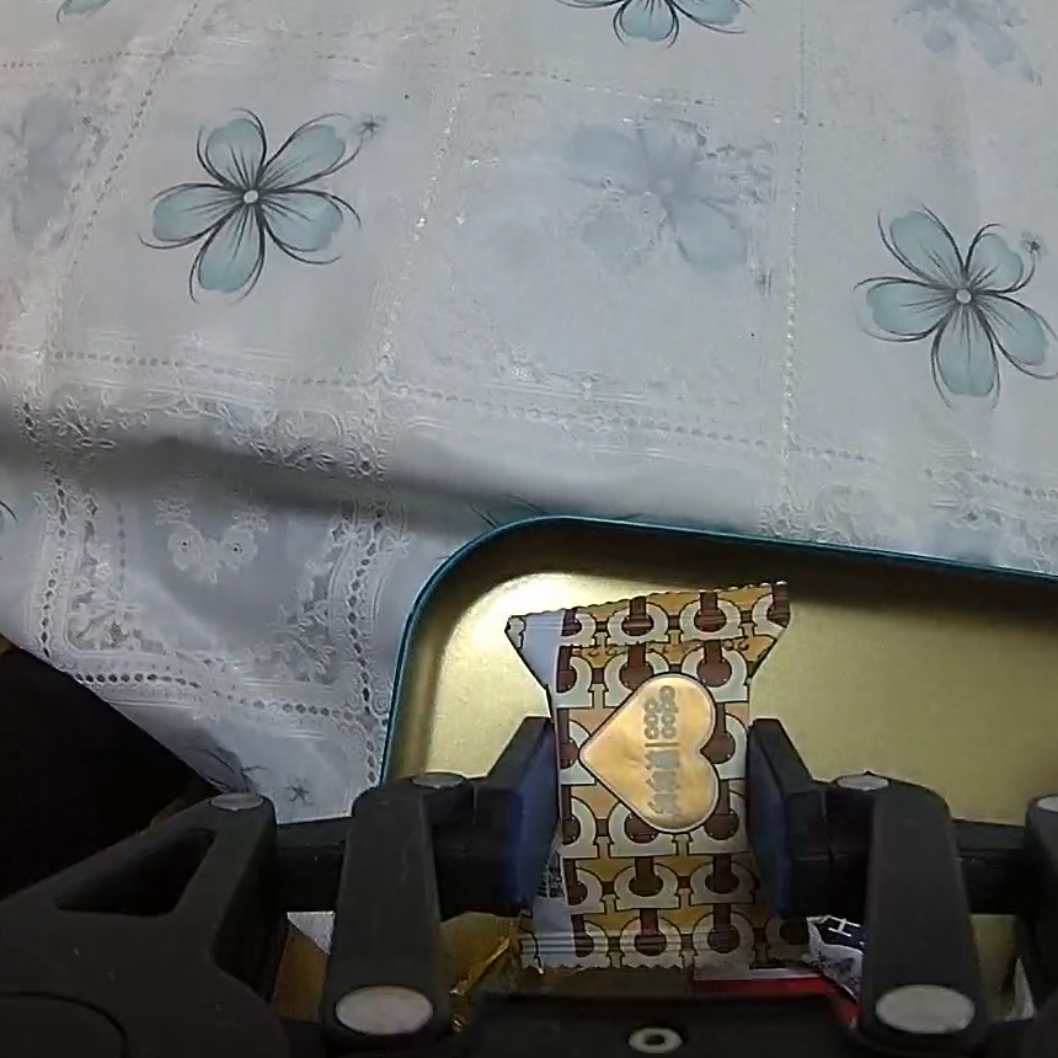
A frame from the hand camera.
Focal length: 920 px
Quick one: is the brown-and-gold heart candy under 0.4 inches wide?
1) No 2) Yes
1
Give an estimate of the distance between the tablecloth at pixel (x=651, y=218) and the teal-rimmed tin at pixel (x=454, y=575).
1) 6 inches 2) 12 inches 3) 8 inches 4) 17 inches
1
